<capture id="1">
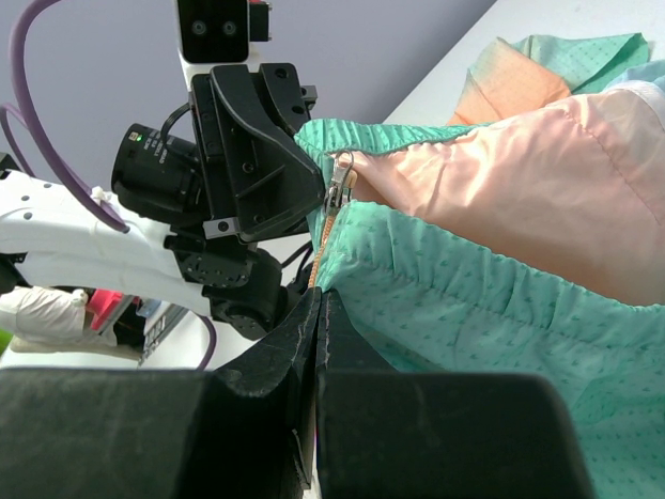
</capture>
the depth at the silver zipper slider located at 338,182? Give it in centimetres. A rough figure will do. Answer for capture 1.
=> Approx. 16 cm.
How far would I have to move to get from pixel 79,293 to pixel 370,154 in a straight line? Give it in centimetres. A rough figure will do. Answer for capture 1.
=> Approx. 154 cm.
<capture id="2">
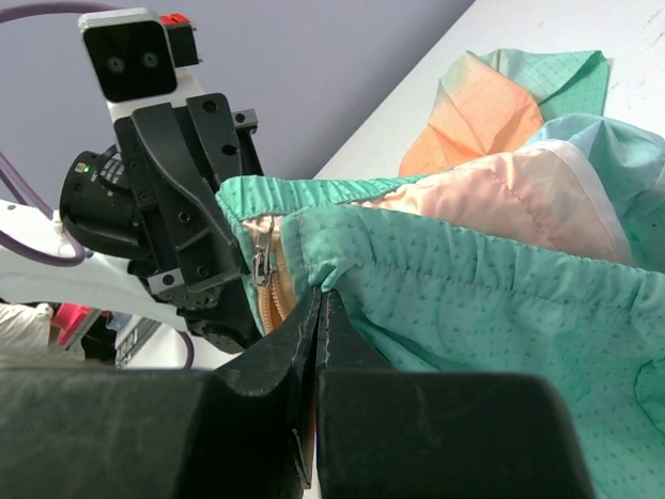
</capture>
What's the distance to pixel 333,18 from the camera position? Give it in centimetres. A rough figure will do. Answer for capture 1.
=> Approx. 60 cm.
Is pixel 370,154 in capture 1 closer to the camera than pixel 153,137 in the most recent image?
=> Yes.
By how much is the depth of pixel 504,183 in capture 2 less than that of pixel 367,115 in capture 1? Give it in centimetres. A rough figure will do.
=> 52 cm.
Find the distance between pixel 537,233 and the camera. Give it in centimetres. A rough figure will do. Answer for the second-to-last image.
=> Approx. 16 cm.
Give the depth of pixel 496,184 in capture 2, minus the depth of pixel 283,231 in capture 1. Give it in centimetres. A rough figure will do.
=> -4 cm.
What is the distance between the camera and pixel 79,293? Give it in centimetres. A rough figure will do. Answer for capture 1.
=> Approx. 142 cm.
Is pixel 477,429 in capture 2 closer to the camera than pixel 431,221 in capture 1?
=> Yes.
